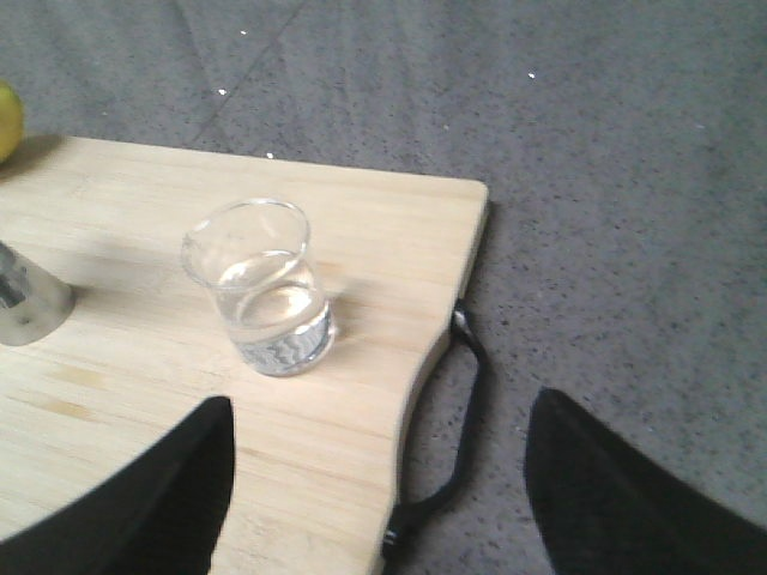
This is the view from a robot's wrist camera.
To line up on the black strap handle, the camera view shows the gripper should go down.
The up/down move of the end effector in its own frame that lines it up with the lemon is 0.04 meters up.
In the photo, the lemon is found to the left of the gripper.
